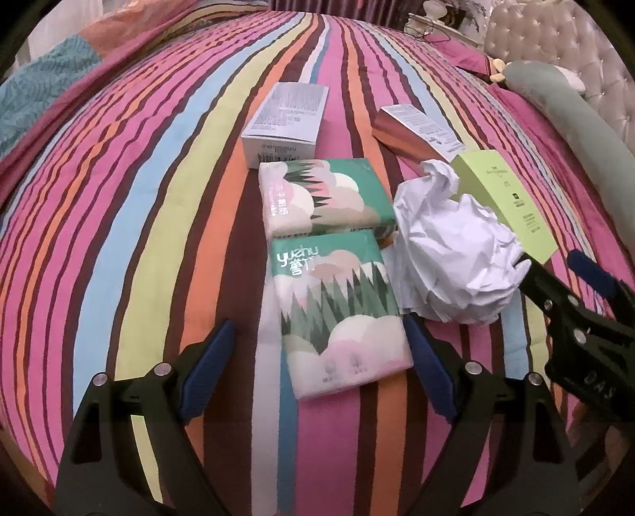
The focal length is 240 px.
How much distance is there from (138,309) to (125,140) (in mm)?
178

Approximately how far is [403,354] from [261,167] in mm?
120

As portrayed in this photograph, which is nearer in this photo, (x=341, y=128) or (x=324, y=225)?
(x=324, y=225)

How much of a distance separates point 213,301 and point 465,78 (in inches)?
30.74

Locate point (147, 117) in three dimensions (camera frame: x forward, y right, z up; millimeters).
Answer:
(180, -180, 150)

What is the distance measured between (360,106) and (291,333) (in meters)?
0.232

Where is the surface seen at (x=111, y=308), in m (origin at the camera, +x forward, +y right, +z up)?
(0.101, -0.119, -0.029)

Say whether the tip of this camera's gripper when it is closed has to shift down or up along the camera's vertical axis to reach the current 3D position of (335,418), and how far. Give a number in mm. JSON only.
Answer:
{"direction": "down", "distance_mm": 41}

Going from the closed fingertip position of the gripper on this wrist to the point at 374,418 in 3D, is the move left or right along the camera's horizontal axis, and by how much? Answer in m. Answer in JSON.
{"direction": "right", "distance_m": 0.028}

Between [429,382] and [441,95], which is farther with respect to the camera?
[441,95]

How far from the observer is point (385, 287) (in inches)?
4.18

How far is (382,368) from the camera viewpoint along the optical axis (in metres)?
0.091

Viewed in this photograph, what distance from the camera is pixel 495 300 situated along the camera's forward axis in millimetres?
81

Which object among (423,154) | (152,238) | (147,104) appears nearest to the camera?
(152,238)

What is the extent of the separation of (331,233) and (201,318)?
78 mm

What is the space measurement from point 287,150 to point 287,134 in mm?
10

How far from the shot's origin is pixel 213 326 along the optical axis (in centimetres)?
11.0

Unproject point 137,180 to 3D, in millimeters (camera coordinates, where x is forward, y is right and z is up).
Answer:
(143, -137, 60)

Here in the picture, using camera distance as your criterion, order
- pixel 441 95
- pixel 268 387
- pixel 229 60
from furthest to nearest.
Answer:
pixel 441 95 → pixel 229 60 → pixel 268 387

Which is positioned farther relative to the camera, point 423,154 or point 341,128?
point 341,128

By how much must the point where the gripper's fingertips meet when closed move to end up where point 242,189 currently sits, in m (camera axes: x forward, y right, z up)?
(0.018, -0.048, 0.079)

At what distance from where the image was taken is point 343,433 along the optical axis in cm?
9.4

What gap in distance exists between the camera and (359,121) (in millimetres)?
203

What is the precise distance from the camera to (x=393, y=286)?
111 mm

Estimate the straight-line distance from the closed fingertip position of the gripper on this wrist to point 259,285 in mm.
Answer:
37

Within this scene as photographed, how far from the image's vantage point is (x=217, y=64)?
249mm

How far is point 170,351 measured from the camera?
0.099 meters
